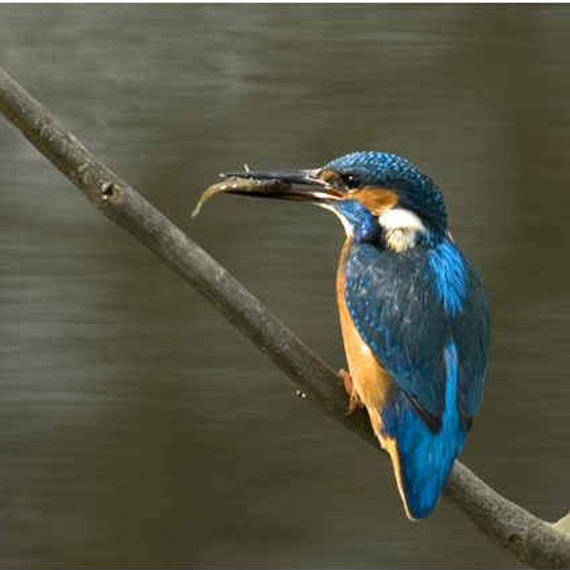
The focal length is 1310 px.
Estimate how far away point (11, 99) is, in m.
0.417
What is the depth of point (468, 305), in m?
0.448
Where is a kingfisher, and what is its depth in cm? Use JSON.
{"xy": [403, 314], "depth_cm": 44.0}
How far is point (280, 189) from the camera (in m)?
0.442
